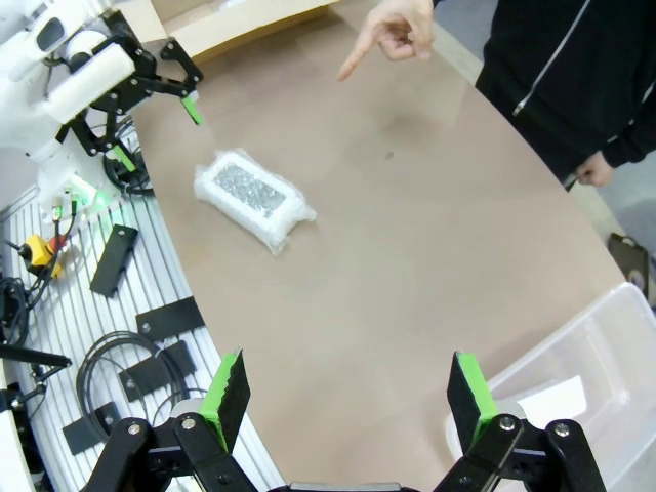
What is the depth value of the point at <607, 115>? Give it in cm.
44.6
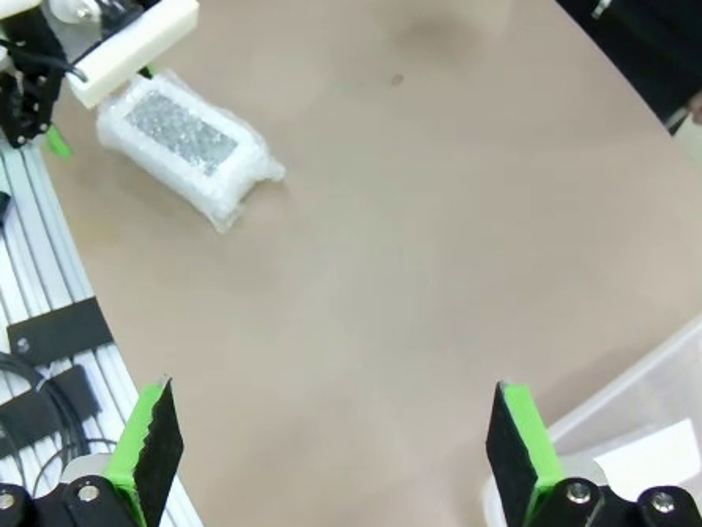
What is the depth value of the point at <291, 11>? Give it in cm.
60.1
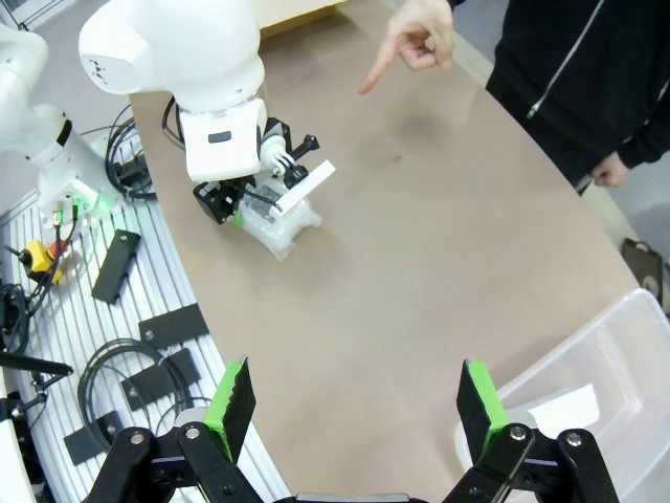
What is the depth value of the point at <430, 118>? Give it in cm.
58.2
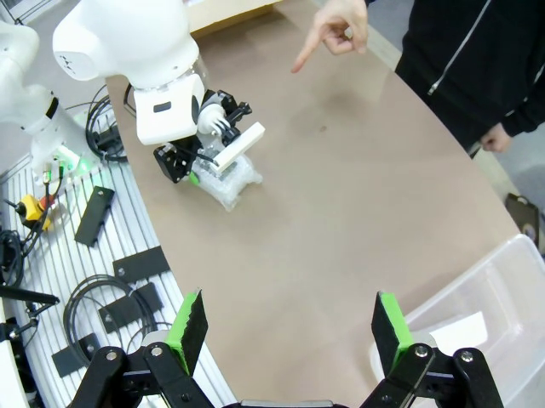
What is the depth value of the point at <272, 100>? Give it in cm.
60.5
